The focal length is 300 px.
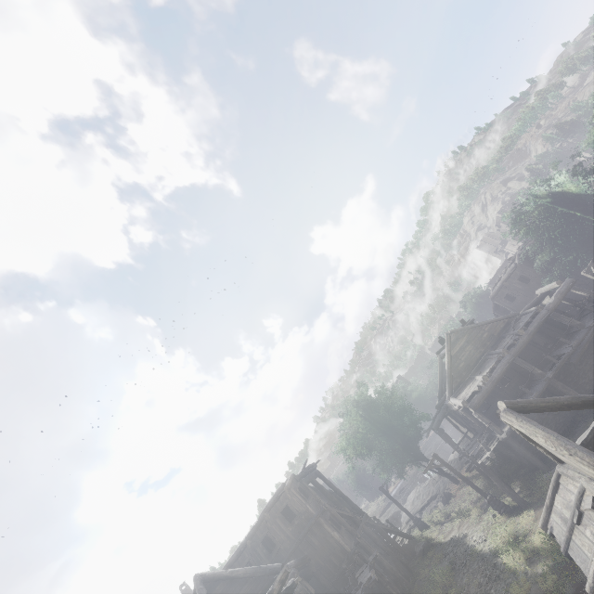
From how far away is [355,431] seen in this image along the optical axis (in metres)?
31.2

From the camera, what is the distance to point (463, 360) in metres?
23.1

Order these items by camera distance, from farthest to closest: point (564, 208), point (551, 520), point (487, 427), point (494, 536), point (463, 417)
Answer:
point (564, 208), point (463, 417), point (487, 427), point (494, 536), point (551, 520)

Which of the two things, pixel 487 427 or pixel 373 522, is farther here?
pixel 373 522

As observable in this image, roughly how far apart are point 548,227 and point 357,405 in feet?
80.7

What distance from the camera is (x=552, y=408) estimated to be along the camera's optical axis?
31.9 ft

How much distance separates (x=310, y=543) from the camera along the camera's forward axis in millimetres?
19547

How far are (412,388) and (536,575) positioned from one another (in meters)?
56.7

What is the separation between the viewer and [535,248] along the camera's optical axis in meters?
26.4

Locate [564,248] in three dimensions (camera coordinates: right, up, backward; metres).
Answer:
(23.06, 4.20, -25.58)

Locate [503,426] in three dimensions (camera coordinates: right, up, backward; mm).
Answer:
(13548, -8494, -19484)

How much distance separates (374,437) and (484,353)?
14659mm

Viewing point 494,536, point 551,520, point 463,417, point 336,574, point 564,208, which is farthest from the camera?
point 564,208

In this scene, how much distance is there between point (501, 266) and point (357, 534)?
230 feet

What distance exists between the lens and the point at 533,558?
13414 millimetres

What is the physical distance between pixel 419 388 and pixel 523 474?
159 ft

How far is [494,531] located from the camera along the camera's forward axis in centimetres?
1747

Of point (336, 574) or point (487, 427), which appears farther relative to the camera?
point (487, 427)

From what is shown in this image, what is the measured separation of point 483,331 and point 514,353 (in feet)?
11.3

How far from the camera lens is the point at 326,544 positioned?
19266 millimetres

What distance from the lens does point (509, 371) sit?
21.5m

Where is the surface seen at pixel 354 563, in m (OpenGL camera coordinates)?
(3.54, -16.55, -18.42)

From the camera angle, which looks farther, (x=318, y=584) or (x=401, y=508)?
(x=401, y=508)
